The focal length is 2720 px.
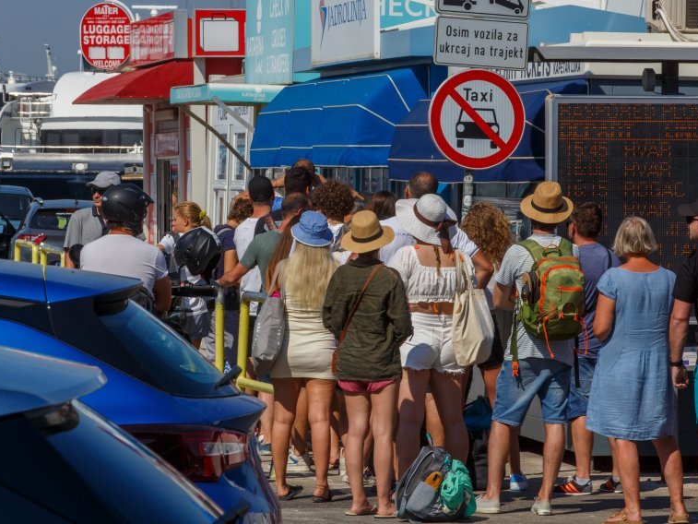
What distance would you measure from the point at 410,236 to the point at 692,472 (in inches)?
113

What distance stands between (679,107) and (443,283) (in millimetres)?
4016

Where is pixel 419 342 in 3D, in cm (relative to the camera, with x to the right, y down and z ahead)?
(41, 47, 1574)

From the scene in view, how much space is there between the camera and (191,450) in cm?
884

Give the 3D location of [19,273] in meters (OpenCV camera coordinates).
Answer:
(-1.14, 0.04, 9.42)

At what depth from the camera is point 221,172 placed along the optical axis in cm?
5276

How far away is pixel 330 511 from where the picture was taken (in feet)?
52.2

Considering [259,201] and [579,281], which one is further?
[259,201]

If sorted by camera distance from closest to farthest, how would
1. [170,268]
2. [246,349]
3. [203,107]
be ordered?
[246,349], [170,268], [203,107]

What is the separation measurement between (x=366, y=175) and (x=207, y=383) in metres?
27.3

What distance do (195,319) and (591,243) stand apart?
13.6 feet

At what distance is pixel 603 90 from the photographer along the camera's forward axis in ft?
77.1

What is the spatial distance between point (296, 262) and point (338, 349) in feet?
2.10

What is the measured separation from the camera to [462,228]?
57.8ft

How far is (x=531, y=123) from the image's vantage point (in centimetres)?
2385

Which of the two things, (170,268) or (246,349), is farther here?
(170,268)

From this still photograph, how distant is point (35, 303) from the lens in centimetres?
898

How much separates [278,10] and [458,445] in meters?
30.5

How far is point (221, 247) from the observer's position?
66.7 ft

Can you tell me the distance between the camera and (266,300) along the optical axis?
1585cm

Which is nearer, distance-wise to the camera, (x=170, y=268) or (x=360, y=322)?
(x=360, y=322)

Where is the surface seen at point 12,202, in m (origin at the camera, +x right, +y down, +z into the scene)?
(-6.41, -1.13, 51.86)

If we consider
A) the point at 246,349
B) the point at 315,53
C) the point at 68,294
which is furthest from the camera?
the point at 315,53
